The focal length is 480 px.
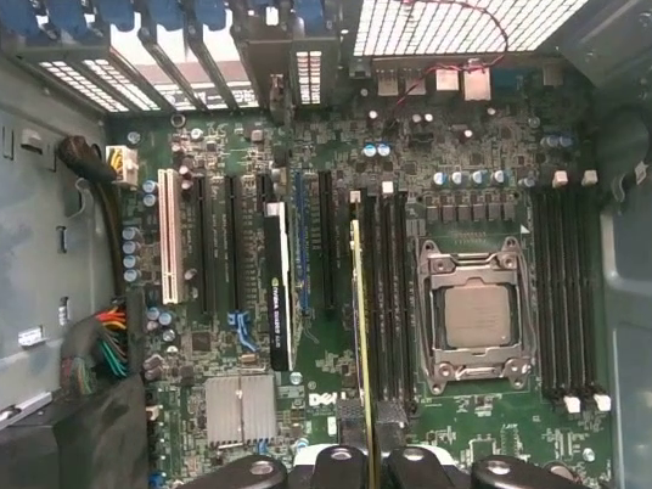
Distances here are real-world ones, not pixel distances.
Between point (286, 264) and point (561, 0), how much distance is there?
0.614ft

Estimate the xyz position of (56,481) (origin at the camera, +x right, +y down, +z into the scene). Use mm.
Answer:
(-113, 99, 203)

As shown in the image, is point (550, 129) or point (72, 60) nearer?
point (72, 60)

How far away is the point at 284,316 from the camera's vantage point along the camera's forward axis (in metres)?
0.251

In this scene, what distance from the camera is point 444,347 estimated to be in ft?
1.042

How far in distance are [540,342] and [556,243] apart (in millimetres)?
68

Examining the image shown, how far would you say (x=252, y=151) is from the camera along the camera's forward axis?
323mm

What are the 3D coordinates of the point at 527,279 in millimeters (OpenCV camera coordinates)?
(137, 24, 324)

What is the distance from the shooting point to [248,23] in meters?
0.213

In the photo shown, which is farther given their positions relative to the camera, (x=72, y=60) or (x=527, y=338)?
(x=527, y=338)

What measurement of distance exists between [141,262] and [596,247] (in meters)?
0.307

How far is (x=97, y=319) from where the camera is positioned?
0.271 meters

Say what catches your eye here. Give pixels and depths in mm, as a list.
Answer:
- socket [477,310]: 316 mm
- dark slot bank [395,303]: 322 mm

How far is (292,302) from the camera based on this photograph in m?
0.255

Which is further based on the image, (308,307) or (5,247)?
(308,307)

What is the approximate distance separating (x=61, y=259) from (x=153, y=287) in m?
0.065

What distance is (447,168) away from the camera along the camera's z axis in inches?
12.75

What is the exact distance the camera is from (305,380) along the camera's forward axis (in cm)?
32.2
